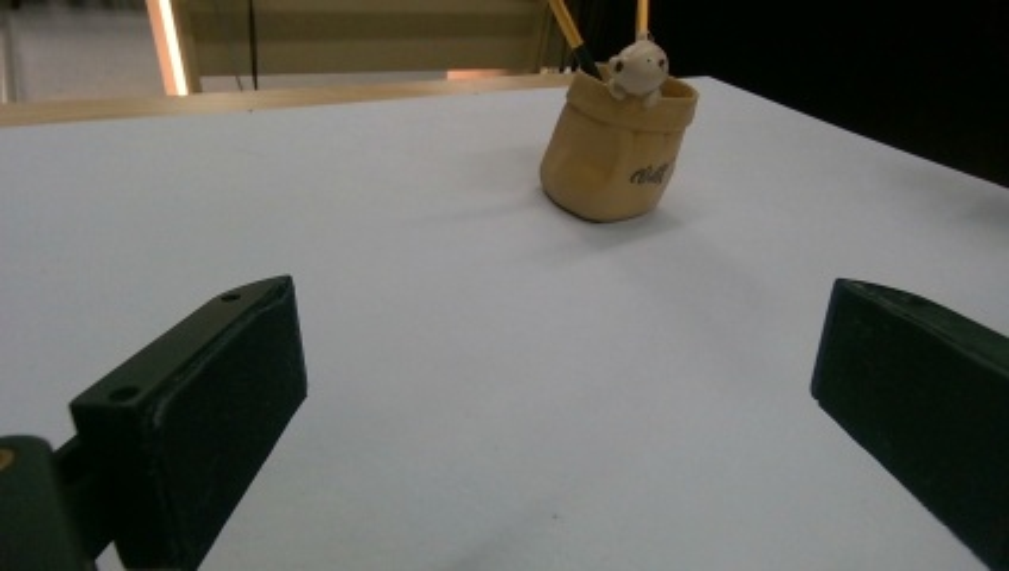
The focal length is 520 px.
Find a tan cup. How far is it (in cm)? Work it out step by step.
Pixel: (608, 165)
Edge pixels: (557, 121), (675, 166)
Apparent size = sqrt((675 - 557)^2 + (166 - 121)^2) = 126 px
True size ≈ 7.6 cm
Distance = focal length * true size / apparent size = 520 * 7.6 / 126 = 31.4 cm
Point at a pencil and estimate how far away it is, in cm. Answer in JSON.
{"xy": [577, 46], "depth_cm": 29.1}
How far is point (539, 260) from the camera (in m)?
0.274
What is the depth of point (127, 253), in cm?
22.6
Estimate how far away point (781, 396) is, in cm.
22.1
